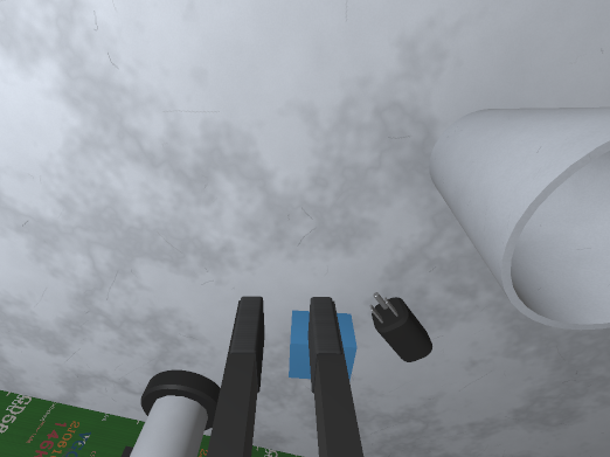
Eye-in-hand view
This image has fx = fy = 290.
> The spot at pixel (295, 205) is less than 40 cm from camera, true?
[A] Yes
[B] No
[A] Yes
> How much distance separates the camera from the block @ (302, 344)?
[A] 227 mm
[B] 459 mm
[A] 227 mm
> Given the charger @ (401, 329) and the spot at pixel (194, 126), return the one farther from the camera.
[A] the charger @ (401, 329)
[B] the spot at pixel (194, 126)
[A] the charger @ (401, 329)
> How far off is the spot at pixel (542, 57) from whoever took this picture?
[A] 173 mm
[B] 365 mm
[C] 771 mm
[A] 173 mm
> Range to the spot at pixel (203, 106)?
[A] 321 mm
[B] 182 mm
[B] 182 mm
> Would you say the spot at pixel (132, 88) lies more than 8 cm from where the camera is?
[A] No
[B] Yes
[B] Yes
